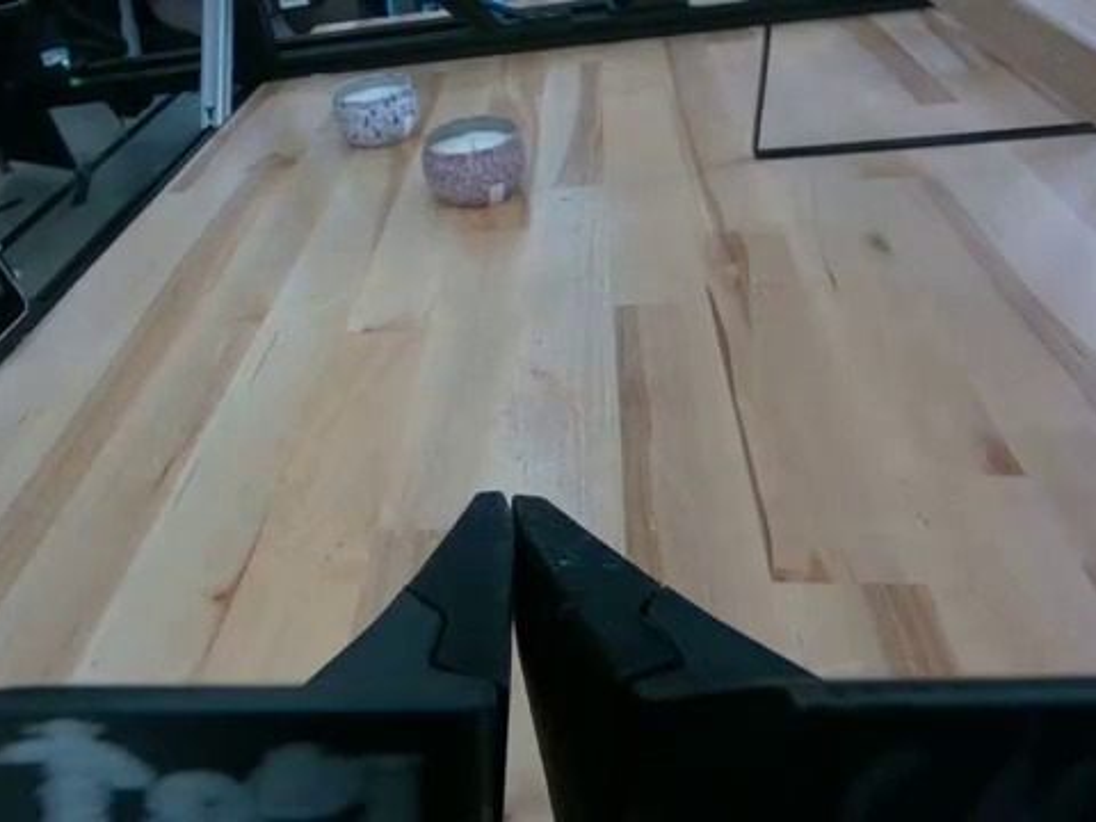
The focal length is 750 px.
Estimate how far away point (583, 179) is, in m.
0.457
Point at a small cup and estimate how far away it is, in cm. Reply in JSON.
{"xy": [377, 106], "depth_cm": 52.8}
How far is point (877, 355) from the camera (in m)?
0.300
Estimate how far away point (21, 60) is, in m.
0.749
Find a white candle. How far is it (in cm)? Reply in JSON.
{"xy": [473, 140], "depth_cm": 44.3}
